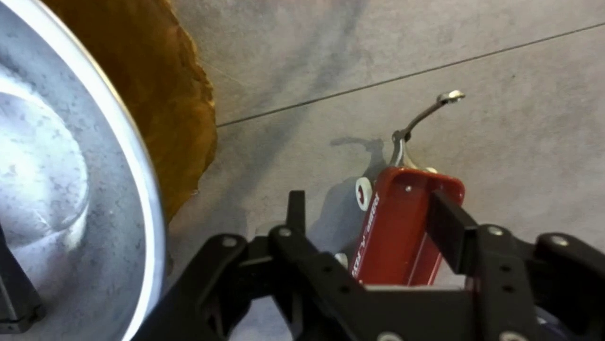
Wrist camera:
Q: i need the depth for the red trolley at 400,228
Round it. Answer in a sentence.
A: The depth at the red trolley at 400,228 is 0.21 meters.
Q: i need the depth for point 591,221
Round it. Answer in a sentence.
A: The depth at point 591,221 is 0.27 meters.
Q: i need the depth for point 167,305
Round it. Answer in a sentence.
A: The depth at point 167,305 is 0.09 meters.
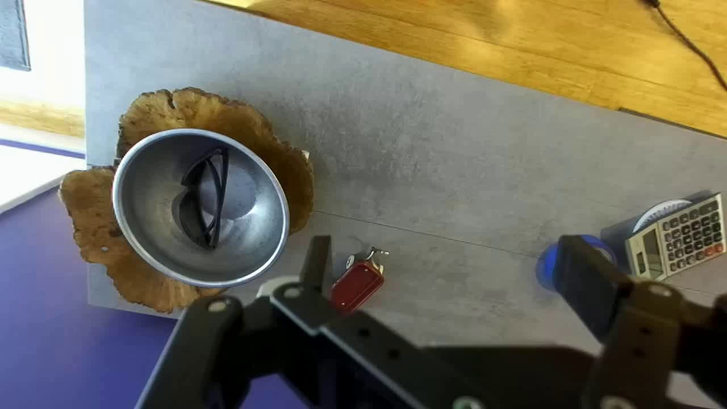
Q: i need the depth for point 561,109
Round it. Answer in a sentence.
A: The depth at point 561,109 is 0.52 meters.
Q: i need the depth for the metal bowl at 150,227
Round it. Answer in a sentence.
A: The depth at the metal bowl at 150,227 is 0.51 meters.
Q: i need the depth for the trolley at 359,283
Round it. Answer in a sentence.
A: The depth at the trolley at 359,283 is 0.58 meters.
